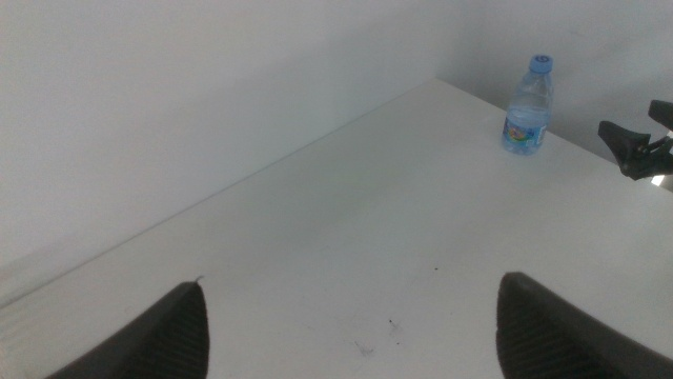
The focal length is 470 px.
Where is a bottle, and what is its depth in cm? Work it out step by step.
Pixel: (529, 110)
Edges: (520, 154), (540, 55)
Apparent size = sqrt((540 - 520)^2 + (154 - 55)^2) = 101 px
True size: about 15.7 cm
Distance from the camera = focal length * true size / apparent size = 470 * 15.7 / 101 = 73.1 cm
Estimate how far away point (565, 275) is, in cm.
61.1
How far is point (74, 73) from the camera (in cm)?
54.1
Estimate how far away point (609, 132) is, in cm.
57.3
